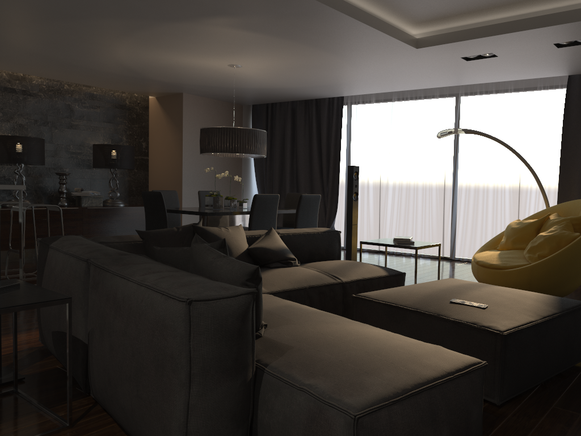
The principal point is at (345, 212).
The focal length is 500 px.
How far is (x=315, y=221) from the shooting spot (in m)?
6.00

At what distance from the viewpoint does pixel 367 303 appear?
9.93 ft

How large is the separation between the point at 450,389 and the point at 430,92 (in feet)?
21.0

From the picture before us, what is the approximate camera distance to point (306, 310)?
255 cm

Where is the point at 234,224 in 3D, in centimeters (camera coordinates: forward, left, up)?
(610, 136, -14)

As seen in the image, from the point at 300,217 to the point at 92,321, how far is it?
3.65 meters

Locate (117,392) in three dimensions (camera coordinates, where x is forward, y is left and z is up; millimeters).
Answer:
(1941, 886, -696)

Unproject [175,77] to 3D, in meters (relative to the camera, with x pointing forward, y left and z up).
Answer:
(6.82, 2.32, 1.85)

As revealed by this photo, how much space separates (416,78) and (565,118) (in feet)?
6.41

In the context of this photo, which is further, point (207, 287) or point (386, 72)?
point (386, 72)

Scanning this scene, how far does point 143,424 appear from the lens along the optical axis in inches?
70.4

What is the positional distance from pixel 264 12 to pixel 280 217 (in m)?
5.04

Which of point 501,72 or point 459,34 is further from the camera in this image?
point 501,72

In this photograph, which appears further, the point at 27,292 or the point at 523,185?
the point at 523,185

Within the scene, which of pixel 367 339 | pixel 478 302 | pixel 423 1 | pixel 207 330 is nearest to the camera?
pixel 207 330

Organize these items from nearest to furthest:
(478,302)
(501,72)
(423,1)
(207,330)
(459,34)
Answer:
(207,330) < (478,302) < (423,1) < (459,34) < (501,72)

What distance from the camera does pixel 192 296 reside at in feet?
5.39

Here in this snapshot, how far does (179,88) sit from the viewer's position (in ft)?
25.0

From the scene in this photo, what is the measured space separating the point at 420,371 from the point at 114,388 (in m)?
1.19

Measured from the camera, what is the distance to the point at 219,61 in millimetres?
5854

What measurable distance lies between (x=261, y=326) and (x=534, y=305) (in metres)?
1.59

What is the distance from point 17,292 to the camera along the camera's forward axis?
7.06 feet

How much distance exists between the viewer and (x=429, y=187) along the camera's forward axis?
770 centimetres
